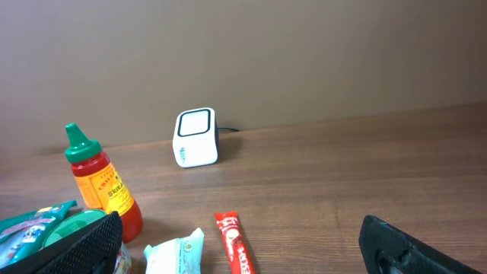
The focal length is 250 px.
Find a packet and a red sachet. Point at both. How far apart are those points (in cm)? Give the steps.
Packet: pixel (173, 258), depth ≈ 26.8 cm
Red sachet: pixel (227, 219), depth ≈ 34.8 cm
Gap in the image plane ≈ 5.7 cm
Depth gap = 34.8 − 26.8 = 8.0 cm
Total distance = √(gap in the image plane² + depth gap²) = √(5.7² + 8.0²) = 9.8 cm
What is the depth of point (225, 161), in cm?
51.7
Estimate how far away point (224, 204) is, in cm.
39.8
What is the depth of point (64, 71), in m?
0.624
